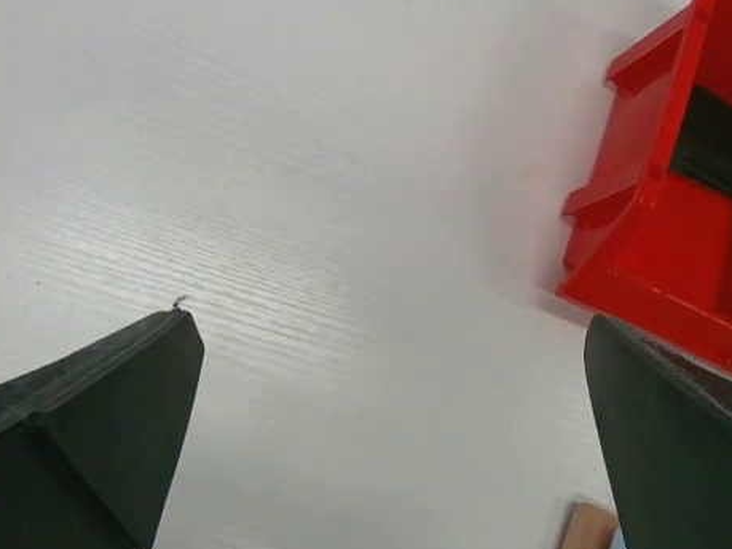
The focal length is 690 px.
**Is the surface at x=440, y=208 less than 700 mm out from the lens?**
Yes.

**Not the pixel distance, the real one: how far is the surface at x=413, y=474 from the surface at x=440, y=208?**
Around 133 mm.

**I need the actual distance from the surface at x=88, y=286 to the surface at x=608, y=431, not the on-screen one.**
Around 248 mm.

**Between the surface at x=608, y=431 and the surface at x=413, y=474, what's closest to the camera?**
The surface at x=608, y=431.

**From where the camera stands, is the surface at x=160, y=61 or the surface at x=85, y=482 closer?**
The surface at x=85, y=482.

